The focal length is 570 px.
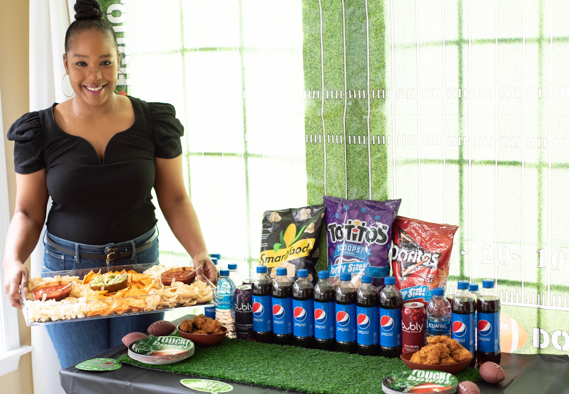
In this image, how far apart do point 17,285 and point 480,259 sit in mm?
1536

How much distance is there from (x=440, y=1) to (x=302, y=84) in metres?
0.61

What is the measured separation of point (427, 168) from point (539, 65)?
50cm

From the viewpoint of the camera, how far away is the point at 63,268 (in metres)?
1.92

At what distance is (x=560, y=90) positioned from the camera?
187cm

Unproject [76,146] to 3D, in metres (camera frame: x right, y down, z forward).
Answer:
(-0.69, -0.17, 1.90)

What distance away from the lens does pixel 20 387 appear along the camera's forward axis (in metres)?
2.94

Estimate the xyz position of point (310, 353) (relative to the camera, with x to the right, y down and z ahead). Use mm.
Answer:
(75, 443, 1614)

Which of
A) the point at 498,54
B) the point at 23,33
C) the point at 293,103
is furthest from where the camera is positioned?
the point at 23,33

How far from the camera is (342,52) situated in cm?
220

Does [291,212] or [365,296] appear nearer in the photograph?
[365,296]

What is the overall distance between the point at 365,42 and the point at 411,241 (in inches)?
31.7

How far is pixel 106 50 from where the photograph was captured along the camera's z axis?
190 centimetres

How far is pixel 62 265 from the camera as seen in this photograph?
1927 mm

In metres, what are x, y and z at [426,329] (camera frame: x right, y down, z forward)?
(0.39, 0.36, 1.56)

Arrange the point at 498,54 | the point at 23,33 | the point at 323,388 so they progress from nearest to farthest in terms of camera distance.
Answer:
the point at 323,388 → the point at 498,54 → the point at 23,33

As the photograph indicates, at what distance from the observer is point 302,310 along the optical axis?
1.67 m

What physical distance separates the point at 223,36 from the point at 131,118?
0.69 meters

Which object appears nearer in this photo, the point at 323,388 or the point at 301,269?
the point at 323,388

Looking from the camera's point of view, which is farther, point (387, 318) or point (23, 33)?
point (23, 33)

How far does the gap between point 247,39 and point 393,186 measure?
0.89 meters

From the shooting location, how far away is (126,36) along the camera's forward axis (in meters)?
2.72

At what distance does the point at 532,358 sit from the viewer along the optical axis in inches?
60.9
